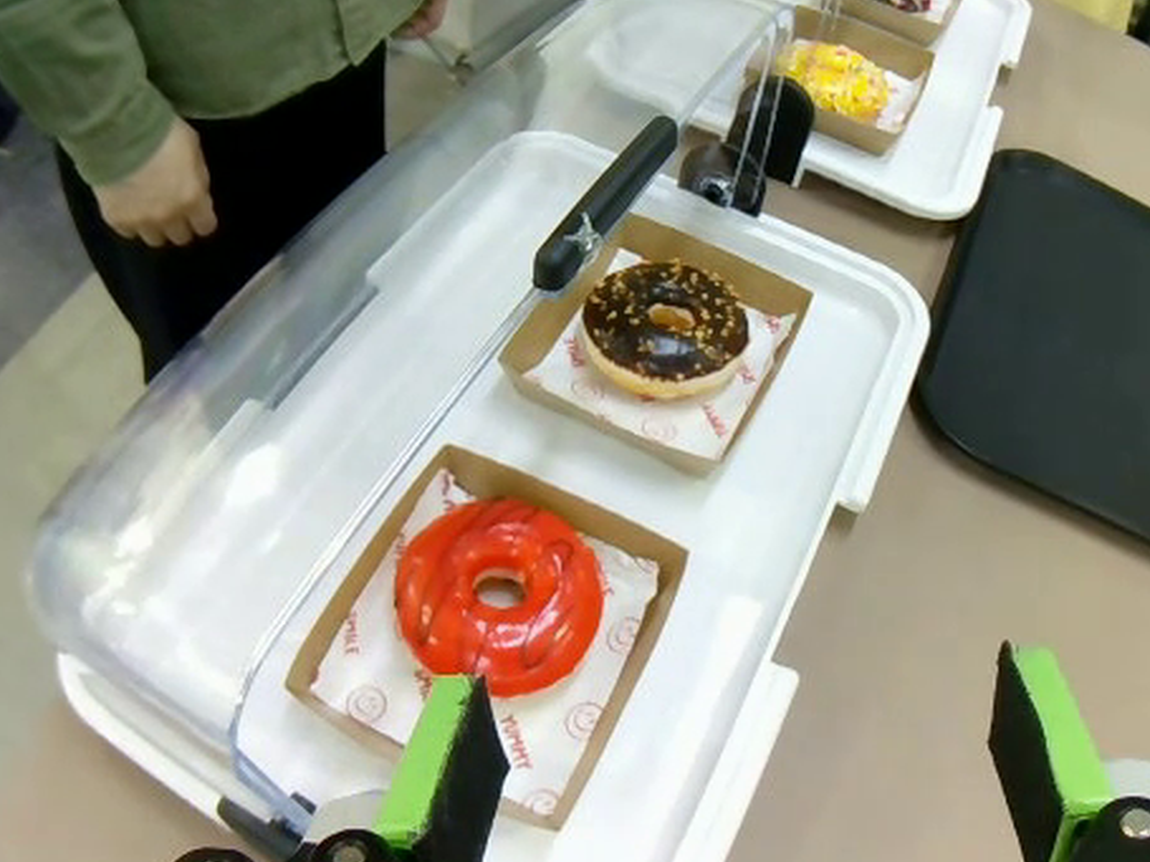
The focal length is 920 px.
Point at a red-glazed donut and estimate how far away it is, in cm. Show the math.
Pixel: (526, 645)
Edge pixels: (400, 558), (594, 631)
Apparent span = √((594 − 400)² + (631 − 558)²) = 207 px
Physical span ≈ 9.5 cm
Distance = focal length × physical span / apparent span = 920 × 9.5 / 207 = 42.2 cm
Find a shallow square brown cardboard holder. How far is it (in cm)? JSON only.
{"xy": [486, 481], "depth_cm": 44.1}
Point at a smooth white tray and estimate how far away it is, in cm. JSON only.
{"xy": [931, 178], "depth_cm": 66.9}
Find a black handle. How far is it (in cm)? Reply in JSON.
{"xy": [610, 198], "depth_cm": 30.2}
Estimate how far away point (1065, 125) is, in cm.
77.2
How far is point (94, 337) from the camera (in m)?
1.428
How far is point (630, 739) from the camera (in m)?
0.395
